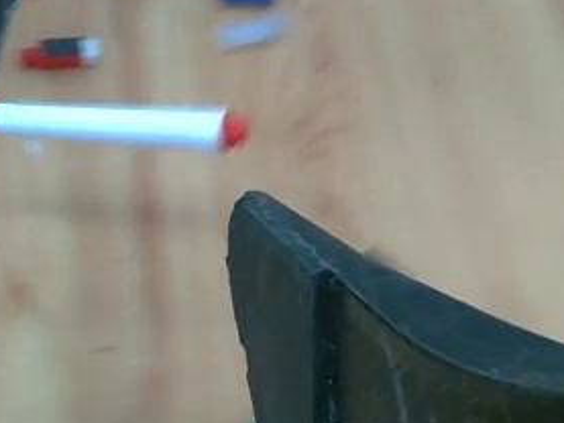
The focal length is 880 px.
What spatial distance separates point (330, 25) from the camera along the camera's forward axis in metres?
0.51

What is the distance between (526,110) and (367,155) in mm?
102

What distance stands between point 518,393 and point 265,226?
65 mm

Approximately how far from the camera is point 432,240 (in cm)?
47.5

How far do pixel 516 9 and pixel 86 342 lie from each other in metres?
0.33

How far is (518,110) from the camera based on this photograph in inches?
20.66

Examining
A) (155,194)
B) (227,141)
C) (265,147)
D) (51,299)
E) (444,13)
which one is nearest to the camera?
(227,141)

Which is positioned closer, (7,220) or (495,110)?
(7,220)

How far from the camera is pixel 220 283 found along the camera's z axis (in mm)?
427

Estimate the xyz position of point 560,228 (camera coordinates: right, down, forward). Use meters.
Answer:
(0.137, 0.006, 0.503)

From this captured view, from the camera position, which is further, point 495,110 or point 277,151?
point 495,110

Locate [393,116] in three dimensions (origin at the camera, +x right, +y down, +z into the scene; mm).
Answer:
(57, -52, 496)

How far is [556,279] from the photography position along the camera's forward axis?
0.49 metres

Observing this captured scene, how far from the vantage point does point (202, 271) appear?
426mm

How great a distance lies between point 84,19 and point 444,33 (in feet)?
0.68

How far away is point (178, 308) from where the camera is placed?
1.363 ft

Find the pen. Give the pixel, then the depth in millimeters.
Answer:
(98, 123), 212 millimeters

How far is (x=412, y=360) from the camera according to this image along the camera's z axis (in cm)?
8.3
